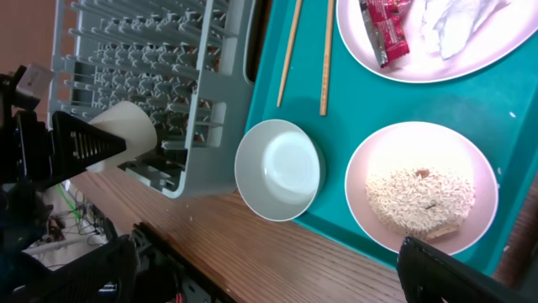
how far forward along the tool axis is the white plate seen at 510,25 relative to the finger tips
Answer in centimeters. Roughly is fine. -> 18 cm.
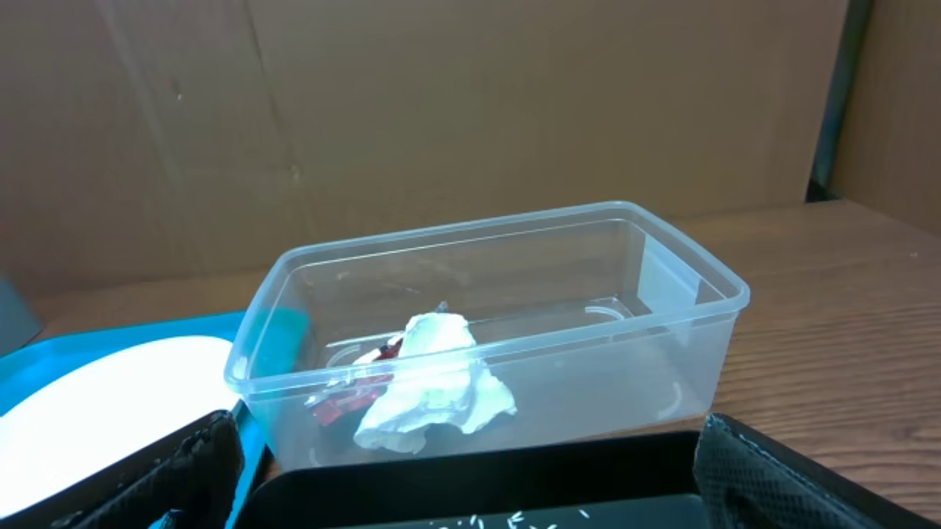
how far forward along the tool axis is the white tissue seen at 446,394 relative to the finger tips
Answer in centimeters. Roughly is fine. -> 16 cm.
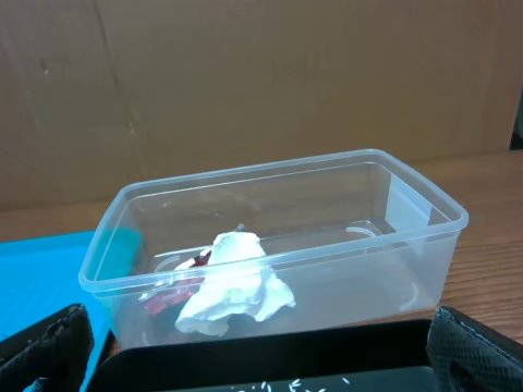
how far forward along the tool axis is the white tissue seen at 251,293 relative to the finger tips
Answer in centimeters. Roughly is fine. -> 16 cm.
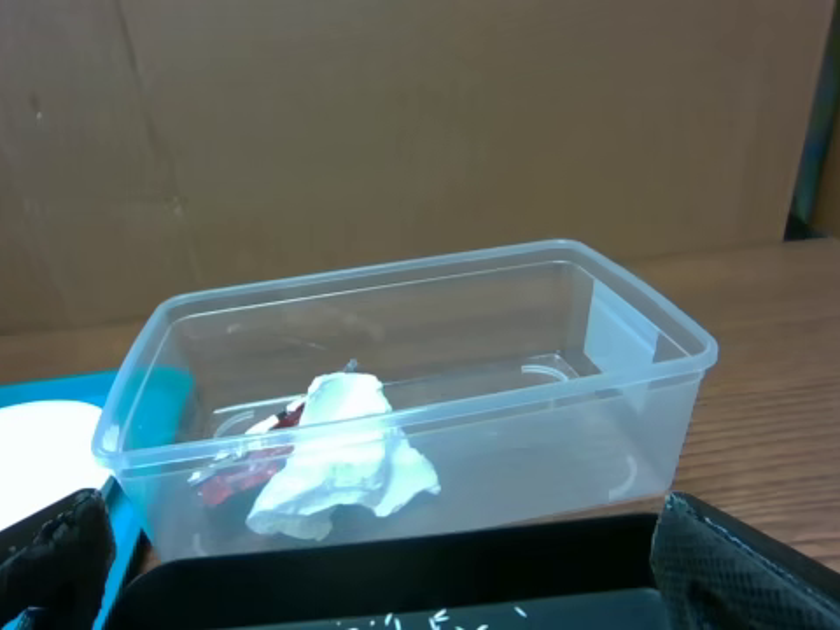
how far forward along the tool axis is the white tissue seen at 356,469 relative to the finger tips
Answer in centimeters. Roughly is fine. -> 16 cm.
